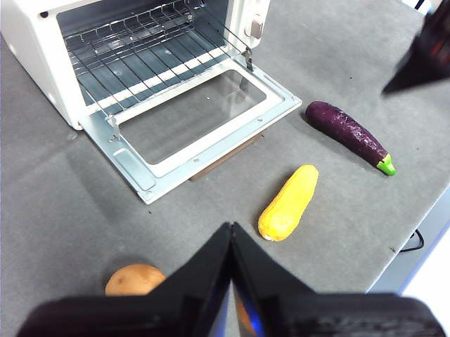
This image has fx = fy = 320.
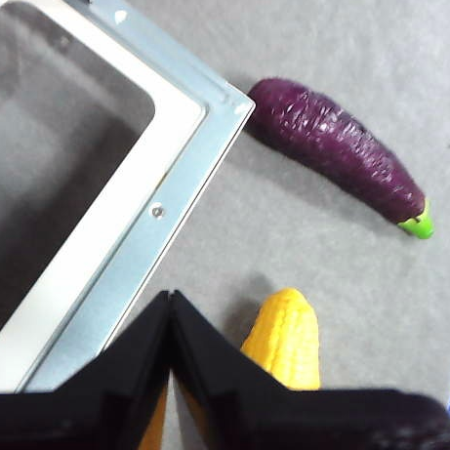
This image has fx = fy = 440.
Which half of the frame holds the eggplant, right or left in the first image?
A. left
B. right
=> B
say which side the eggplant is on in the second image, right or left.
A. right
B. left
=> A
